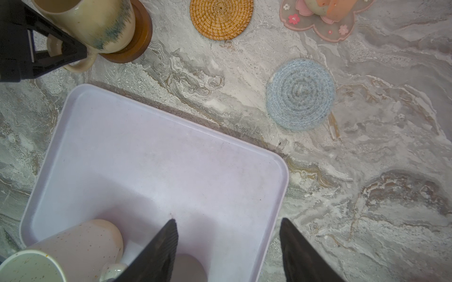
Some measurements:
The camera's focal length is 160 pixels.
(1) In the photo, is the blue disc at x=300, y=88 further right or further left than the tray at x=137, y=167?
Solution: right
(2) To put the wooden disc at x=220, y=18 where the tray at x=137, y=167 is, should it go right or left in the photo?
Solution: left
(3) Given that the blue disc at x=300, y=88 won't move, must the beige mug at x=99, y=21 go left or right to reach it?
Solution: right
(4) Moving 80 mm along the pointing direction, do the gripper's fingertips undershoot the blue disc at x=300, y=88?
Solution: yes
